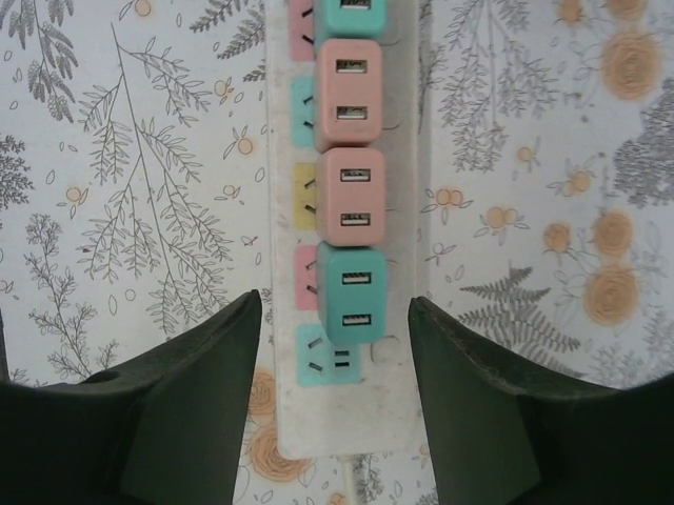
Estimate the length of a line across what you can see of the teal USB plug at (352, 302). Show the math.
Actual size ~ 4.2 cm
Opposite edges: (352, 247), (352, 345)
Size in the image = 345 - 247 = 98 px
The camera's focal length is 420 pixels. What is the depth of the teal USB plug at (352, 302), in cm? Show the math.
Depth = focal length * actual size / size in the image = 420 * 4.2 / 98 = 18.0 cm
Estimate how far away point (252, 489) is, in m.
0.257
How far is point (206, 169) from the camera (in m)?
0.233
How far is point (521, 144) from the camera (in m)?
0.255
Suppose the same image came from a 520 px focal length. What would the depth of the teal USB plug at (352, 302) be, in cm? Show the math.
Depth = focal length * actual size / size in the image = 520 * 4.2 / 98 = 22.3 cm
